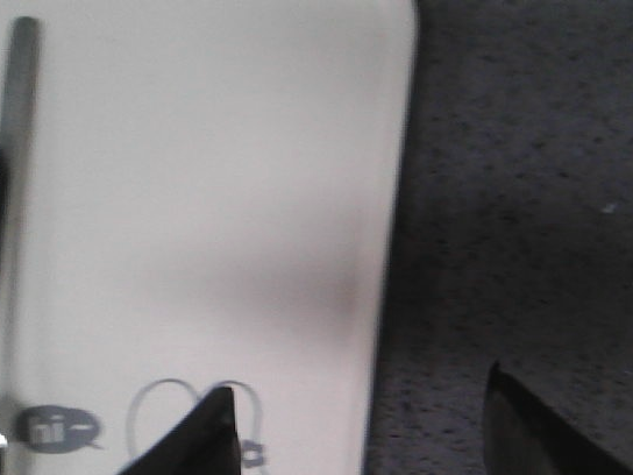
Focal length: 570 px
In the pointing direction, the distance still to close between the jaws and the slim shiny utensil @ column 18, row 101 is 4.4 in.
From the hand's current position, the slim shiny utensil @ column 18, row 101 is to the left.
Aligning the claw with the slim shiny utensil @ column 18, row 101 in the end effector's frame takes 4.7 in left and 2.1 in up.
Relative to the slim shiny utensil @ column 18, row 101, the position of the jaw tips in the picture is lower.
